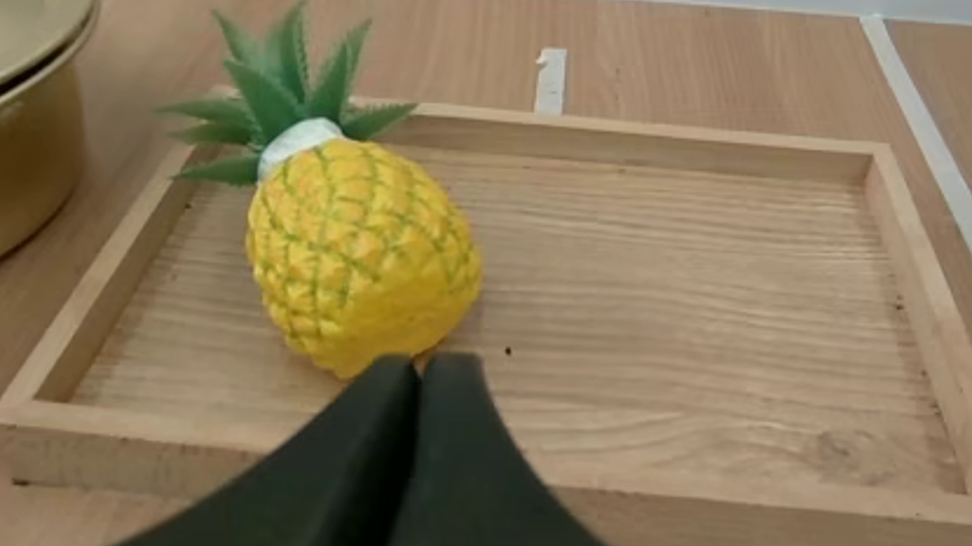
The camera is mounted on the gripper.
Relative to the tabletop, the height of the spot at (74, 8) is 74 mm.
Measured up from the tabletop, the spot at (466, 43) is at 0 mm.
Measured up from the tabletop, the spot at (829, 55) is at 0 mm.
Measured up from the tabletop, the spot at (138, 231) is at 24 mm.
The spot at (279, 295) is 44 mm above the tabletop.
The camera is 219 mm above the tabletop.
